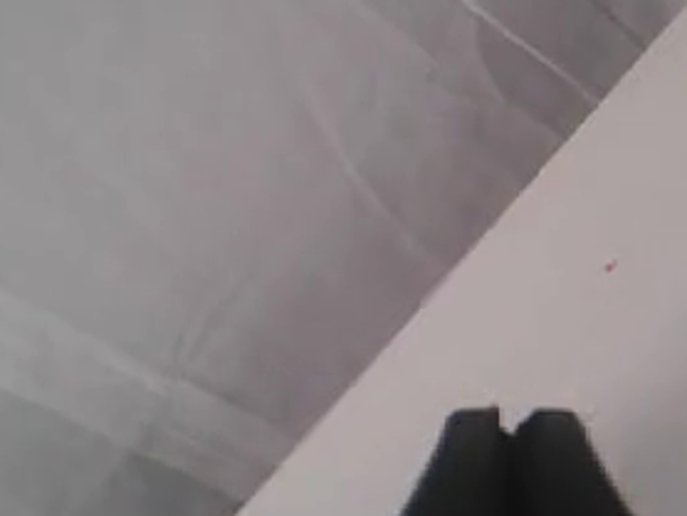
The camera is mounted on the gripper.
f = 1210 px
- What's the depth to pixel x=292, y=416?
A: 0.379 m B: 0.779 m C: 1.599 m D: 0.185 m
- B: 0.779 m
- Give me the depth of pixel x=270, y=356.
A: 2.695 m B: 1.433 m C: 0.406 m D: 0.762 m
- D: 0.762 m
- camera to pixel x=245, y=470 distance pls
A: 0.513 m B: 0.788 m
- B: 0.788 m
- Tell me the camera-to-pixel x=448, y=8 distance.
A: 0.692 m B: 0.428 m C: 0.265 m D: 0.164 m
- A: 0.692 m
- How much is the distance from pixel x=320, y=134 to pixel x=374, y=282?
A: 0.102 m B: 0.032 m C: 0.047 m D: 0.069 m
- A: 0.102 m
